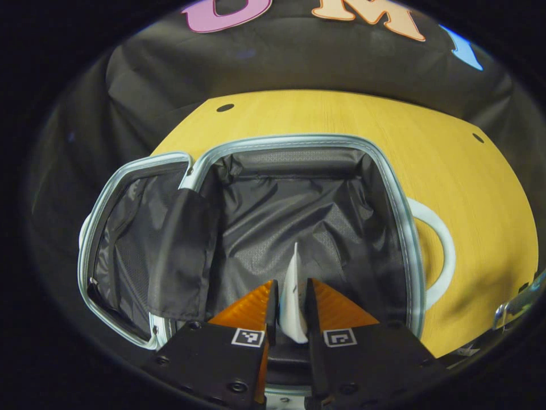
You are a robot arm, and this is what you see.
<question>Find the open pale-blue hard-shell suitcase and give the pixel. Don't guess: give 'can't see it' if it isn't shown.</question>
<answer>column 385, row 171</answer>
